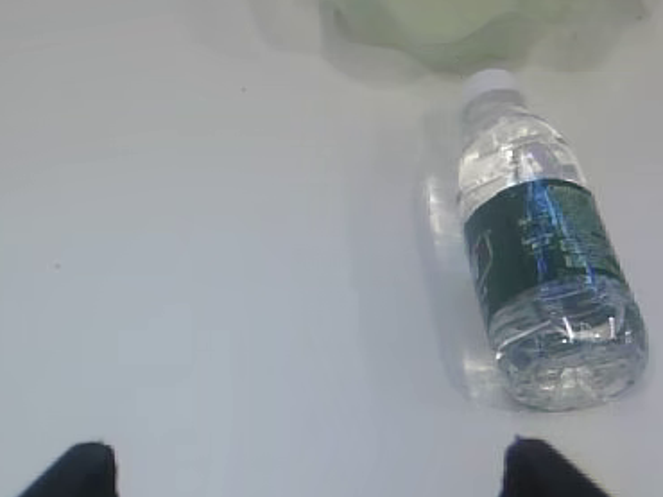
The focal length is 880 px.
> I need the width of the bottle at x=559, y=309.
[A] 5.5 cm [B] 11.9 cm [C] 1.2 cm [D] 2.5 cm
A
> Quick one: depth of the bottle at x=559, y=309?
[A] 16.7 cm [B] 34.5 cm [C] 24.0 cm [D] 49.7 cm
B
